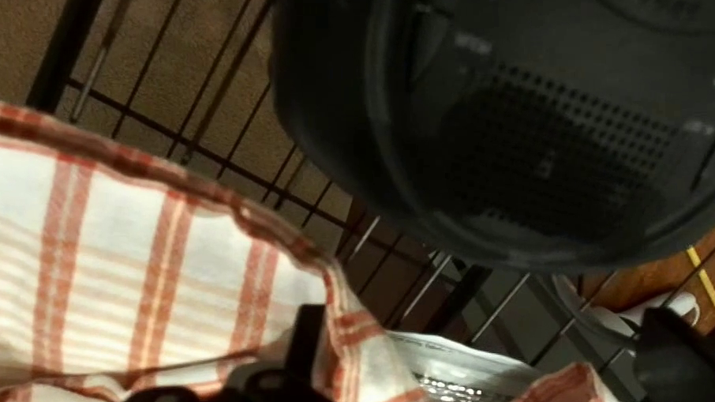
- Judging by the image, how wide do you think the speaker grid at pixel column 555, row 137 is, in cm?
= 3.4
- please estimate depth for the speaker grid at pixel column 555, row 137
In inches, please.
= 5.0
